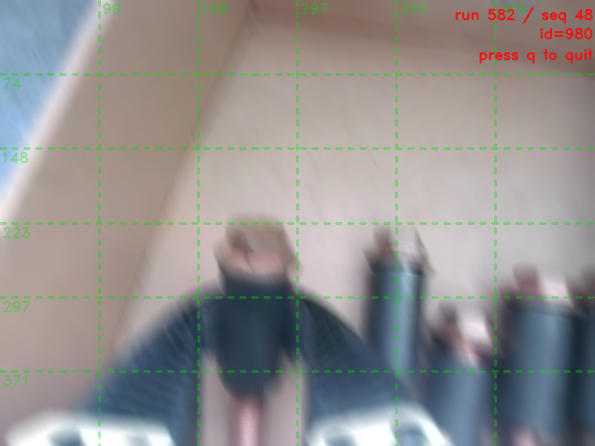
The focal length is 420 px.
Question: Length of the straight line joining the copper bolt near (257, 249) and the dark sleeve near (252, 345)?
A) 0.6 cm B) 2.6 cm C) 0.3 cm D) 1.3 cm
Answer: B

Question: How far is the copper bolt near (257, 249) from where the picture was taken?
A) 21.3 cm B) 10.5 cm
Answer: B

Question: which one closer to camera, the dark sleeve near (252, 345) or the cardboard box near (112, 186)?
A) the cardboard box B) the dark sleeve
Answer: B

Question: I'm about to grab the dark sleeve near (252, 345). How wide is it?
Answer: 1.9 cm

